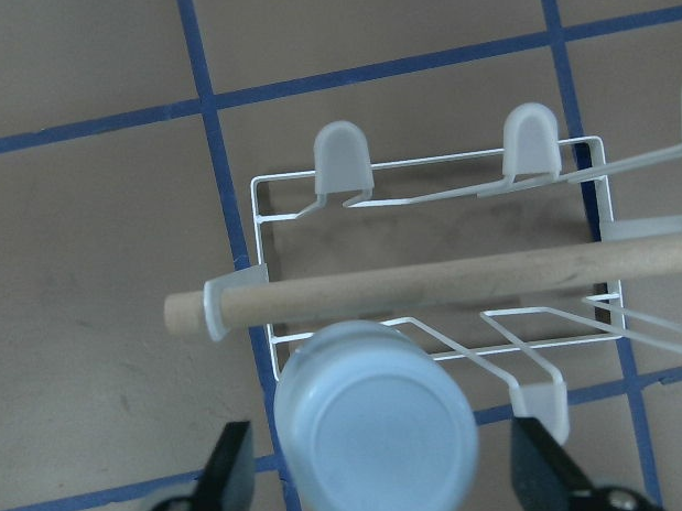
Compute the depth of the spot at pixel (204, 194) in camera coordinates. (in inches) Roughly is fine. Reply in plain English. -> As far as I can tell, the spot at pixel (204, 194) is 13 inches from the camera.
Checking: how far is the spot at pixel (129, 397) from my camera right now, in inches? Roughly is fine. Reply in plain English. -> The spot at pixel (129, 397) is at a depth of 13 inches.
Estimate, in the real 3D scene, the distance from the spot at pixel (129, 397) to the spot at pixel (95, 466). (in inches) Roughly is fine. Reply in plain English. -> The distance of the spot at pixel (129, 397) from the spot at pixel (95, 466) is about 2 inches.
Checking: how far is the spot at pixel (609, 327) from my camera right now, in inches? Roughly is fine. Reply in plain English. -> The depth of the spot at pixel (609, 327) is 13 inches.
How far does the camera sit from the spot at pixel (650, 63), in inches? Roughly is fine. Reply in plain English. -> In camera coordinates, the spot at pixel (650, 63) has a depth of 13 inches.
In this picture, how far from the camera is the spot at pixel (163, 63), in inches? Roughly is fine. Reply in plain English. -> The spot at pixel (163, 63) is at a depth of 13 inches.
